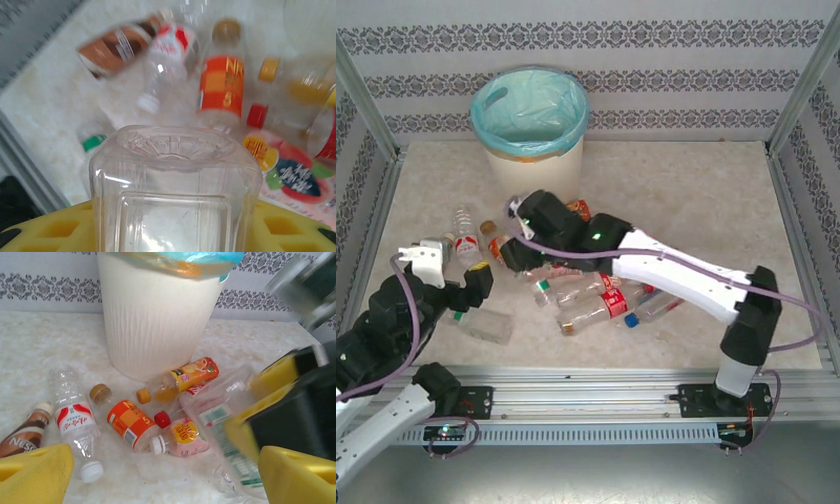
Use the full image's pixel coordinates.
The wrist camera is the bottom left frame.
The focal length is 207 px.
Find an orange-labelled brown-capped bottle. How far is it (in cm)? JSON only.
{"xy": [128, 422], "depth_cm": 35.3}
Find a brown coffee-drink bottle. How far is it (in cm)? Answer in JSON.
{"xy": [24, 433], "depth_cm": 31.3}
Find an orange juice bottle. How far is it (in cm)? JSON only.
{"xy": [184, 376], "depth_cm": 44.6}
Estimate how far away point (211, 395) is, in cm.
16.2
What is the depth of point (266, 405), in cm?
12.7
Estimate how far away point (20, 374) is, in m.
0.449
